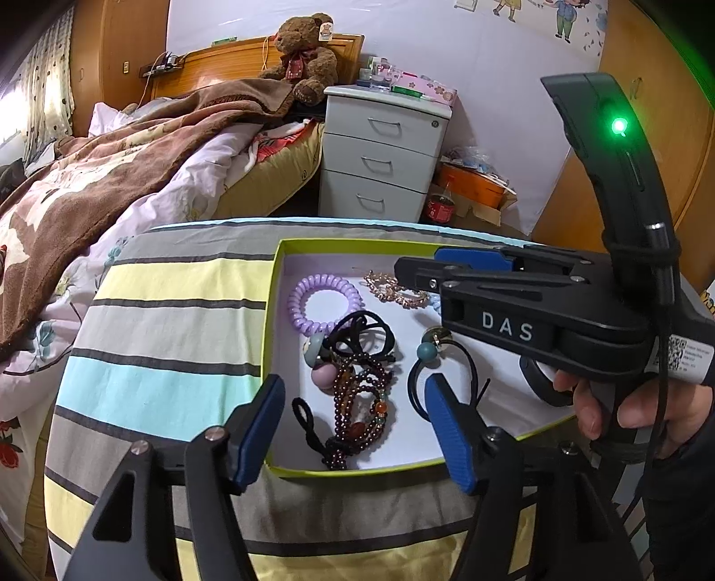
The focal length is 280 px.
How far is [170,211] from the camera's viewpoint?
0.366 metres

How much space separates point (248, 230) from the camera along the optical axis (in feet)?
0.789

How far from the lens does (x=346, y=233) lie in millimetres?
254

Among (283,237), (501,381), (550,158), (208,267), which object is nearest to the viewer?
(501,381)

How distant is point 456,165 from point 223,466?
123.6 centimetres

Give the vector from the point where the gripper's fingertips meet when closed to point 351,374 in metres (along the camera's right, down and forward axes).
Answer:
(-0.001, 0.003, 0.021)

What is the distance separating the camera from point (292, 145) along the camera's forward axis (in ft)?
2.412

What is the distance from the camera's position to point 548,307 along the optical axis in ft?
0.223

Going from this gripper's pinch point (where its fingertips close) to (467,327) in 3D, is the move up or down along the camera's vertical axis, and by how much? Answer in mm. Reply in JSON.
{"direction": "up", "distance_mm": 27}

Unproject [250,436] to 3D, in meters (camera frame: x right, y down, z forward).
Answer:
(-0.032, 0.040, 0.074)

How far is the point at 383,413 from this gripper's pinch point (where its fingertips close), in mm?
28

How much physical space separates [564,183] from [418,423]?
1.349 metres

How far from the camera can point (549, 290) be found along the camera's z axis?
0.244ft

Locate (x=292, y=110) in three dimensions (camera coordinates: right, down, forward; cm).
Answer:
(-22.0, -71.1, 78.9)

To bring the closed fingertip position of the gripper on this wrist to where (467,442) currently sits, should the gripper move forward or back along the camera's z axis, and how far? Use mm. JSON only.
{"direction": "back", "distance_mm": 60}

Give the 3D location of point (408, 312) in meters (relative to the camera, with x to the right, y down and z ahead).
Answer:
(0.040, 0.004, 0.199)

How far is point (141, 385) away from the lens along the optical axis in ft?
0.434

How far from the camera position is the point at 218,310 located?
0.590ft

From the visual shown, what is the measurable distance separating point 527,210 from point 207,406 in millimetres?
1530

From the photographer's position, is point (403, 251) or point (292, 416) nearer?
point (292, 416)

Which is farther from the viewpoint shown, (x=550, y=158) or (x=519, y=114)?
(x=550, y=158)

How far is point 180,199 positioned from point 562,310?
0.523m

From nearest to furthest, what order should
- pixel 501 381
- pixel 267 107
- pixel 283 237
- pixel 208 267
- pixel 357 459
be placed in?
pixel 357 459 < pixel 501 381 < pixel 208 267 < pixel 283 237 < pixel 267 107

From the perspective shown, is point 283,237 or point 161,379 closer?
point 161,379

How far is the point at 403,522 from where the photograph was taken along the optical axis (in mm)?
110

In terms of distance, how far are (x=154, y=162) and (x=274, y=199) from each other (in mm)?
373

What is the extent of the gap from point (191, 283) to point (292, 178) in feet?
2.271
